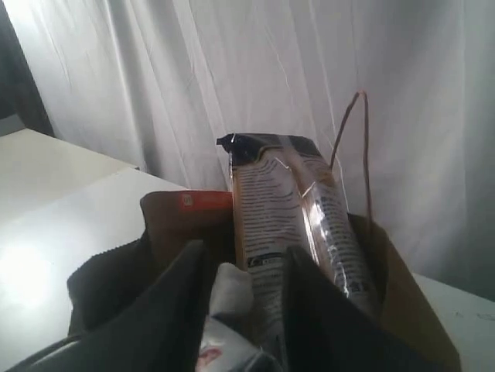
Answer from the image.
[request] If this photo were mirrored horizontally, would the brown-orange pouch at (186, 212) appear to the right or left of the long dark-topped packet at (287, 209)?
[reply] right
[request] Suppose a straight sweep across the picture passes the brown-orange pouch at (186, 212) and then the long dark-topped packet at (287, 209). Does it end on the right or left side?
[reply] right
